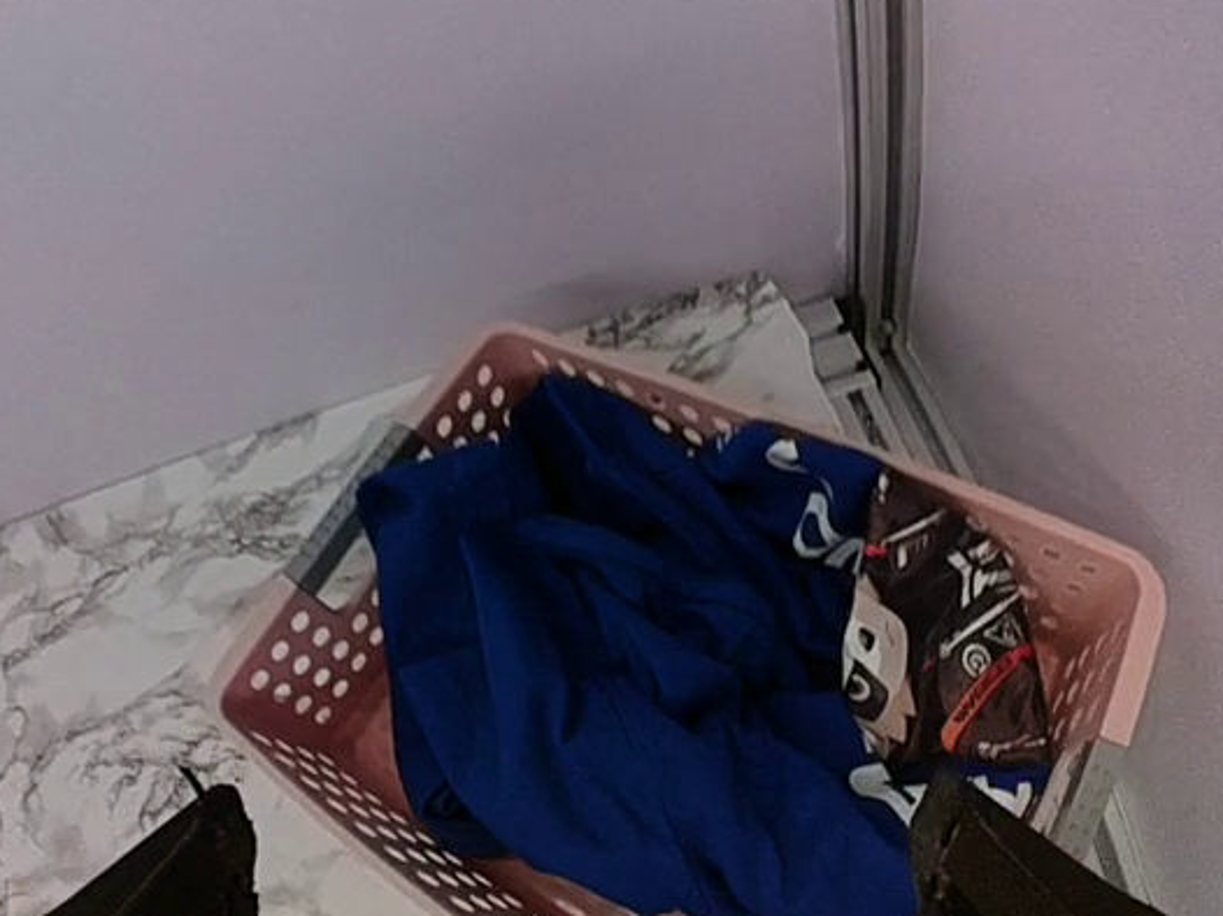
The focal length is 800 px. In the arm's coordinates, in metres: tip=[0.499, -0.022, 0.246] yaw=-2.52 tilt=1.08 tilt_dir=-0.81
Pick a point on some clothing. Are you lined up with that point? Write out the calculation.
Clothing: at (612, 610)
Where the gripper would land if it went straight down: (712, 884)
Offset right in the picture ≈ -0.023 m
Offset up in the picture ≈ 0.089 m
Picture right, in the arm's axes = (cos(yaw), sin(yaw)) = (cos(-2.52), sin(-2.52)) = (-0.813, -0.582)
Picture up, in the arm's axes = (-sin(yaw), cos(yaw)) = (0.582, -0.813)
Move = offset right × picture right + offset up × picture up = -0.023 × (-0.813, -0.582) + 0.089 × (0.582, -0.813) = (0.070, -0.059) m
New position = tip + move = (0.499, -0.022) + (0.070, -0.059) = (0.569, -0.081) m
Distance to move = √(0.070² + (-0.059)²) = 0.092 m
Lined up (within 0.02 m)? 0.092 ≥ 0.02, so no
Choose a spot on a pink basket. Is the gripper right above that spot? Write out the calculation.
Pink basket: at (298, 684)
Where the gripper would land if it went straight down: (712, 884)
Offset right in the picture ≈ -0.163 m
Offset up in the picture ≈ 0.081 m
Picture right, in the arm's axes = (cos(yaw), sin(yaw)) = (cos(-2.52), sin(-2.52)) = (-0.813, -0.582)
Picture up, in the arm's axes = (-sin(yaw), cos(yaw)) = (0.582, -0.813)
Move = offset right × picture right + offset up × picture up = -0.163 × (-0.813, -0.582) + 0.081 × (0.582, -0.813) = (0.180, 0.029) m
New position = tip + move = (0.499, -0.022) + (0.180, 0.029) = (0.679, 0.007) m
Distance to move = √(0.180² + 0.029²) = 0.182 m
Lined up (within 0.02 m)? 0.182 ≥ 0.02, so no
